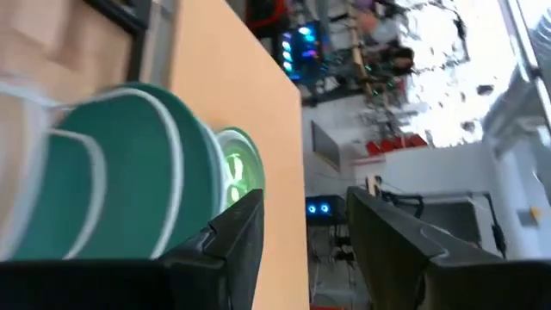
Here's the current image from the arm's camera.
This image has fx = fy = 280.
The image puts the spot at <377, 270> at a depth of 0.08 m.
The real-world distance between the spot at <377, 270> and the plain teal plate at <129, 180> is approximately 0.21 m.
Between the spot at <221, 240> and the spot at <497, 94>, the distance is 4.87 m.
Between the spot at <204, 94> and the spot at <489, 54>, the distance is 4.43 m.
